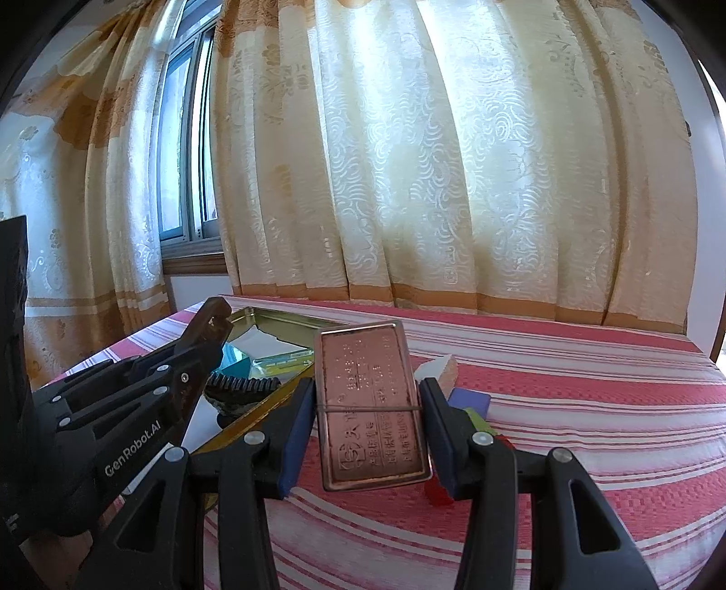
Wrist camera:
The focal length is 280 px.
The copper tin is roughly 4.0 cm across.
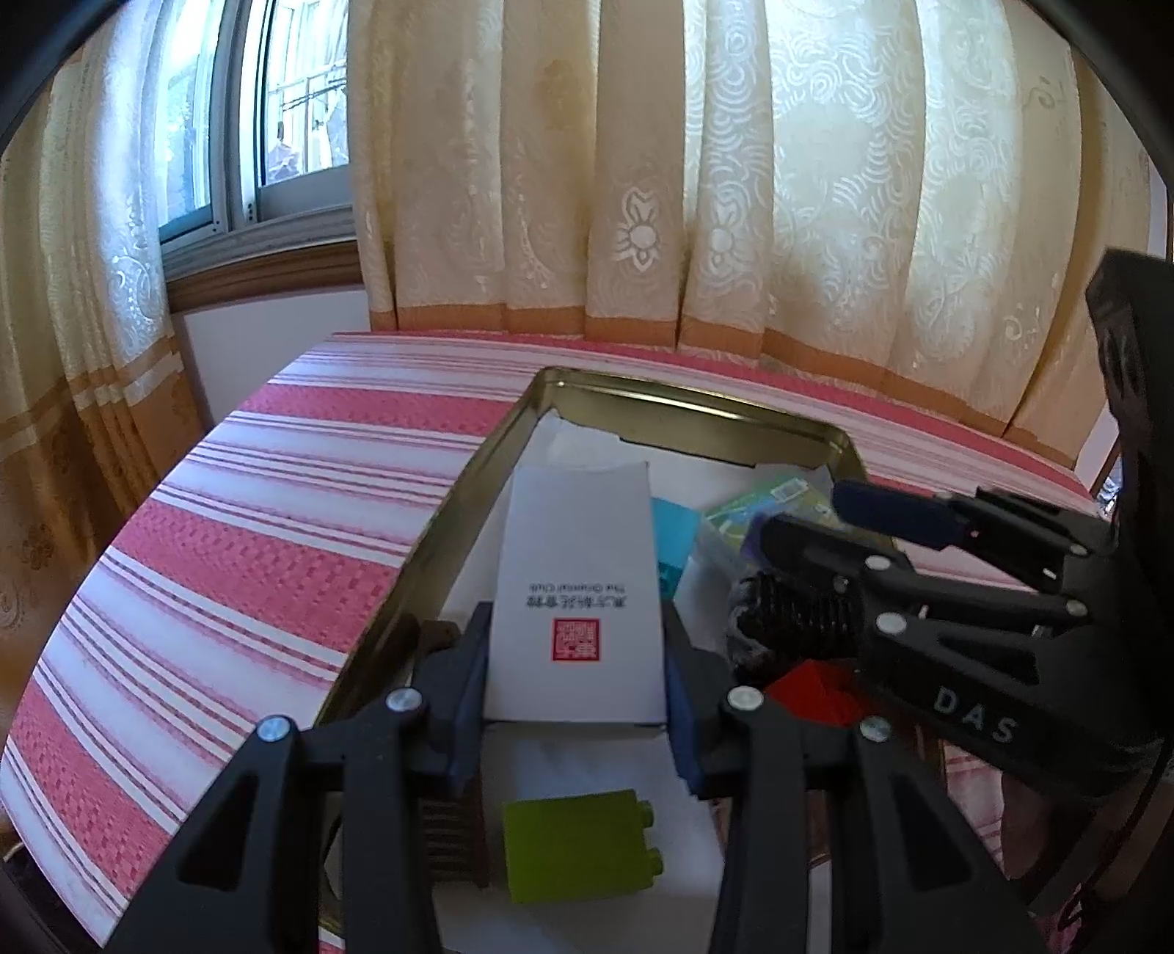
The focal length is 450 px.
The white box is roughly 3.9 cm across.
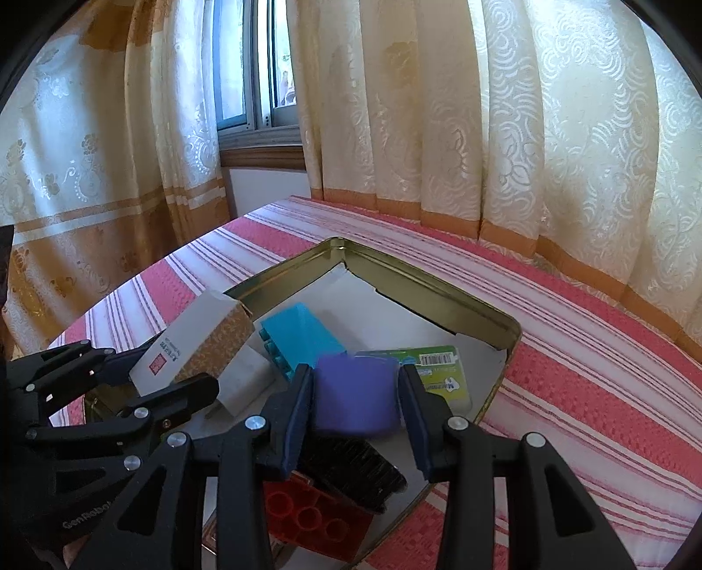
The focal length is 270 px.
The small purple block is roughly 3.4 cm across.
